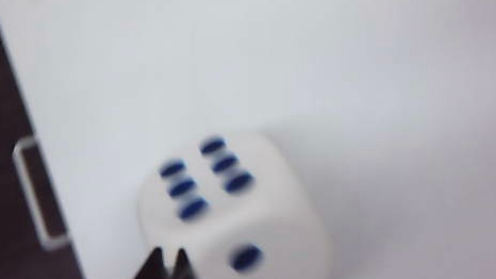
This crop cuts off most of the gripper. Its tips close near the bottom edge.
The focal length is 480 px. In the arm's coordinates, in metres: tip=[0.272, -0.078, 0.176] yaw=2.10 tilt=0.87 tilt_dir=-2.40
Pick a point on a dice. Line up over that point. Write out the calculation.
Dice: pixel (232, 227)
Going straight down, the gripper lands at: (259, 256)
Gap right in the image ≈ -0.010 m
Gap up in the image ≈ 0.011 m
Image right, in the arm's axes = (cos(yaw), sin(yaw)) = (cos(2.10), sin(2.10)) = (-0.505, 0.863)
Image up, in the arm's axes = (-sin(yaw), cos(yaw)) = (-0.863, -0.505)
Move = gap right × image right + gap up × image up = -0.010 × (-0.505, 0.863) + 0.011 × (-0.863, -0.505) = (-0.004, -0.014) m
Target = tip + move = (0.272, -0.078) + (-0.004, -0.014) = (0.268, -0.092) m
Distance to move = √((-0.004)² + (-0.014)²) = 0.015 m
Lined up already (within 0.02 m)? 0.015 < 0.02, so yes
